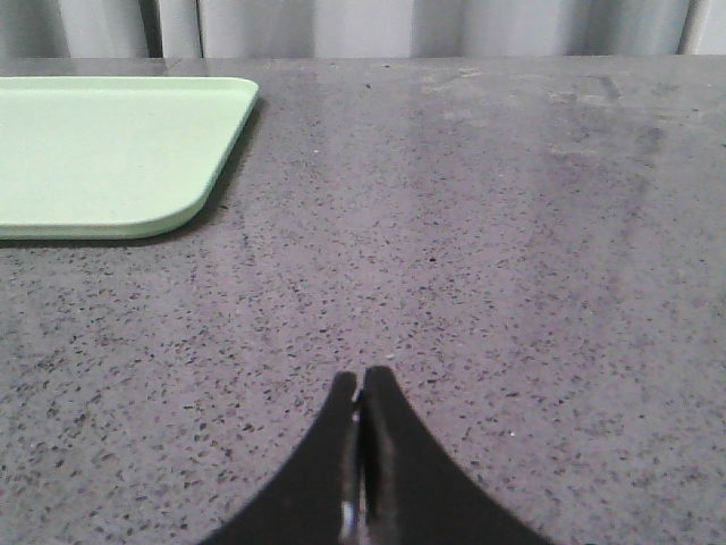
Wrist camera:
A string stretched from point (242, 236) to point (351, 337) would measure 10 cm.
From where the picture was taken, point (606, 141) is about 40 cm away.
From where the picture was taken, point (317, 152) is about 38 cm away.
